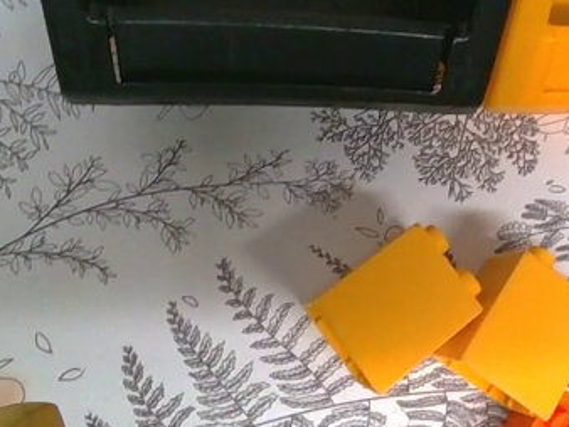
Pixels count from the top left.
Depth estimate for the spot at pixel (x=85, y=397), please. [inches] roughly 8.0in
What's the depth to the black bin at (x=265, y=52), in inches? roughly 7.1in
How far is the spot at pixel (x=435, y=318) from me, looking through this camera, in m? roughly 0.180m
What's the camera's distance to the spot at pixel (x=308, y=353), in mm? roughly 208mm
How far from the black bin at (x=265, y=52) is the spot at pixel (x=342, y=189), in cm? roughly 5.6cm
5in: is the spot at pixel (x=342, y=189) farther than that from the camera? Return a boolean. true
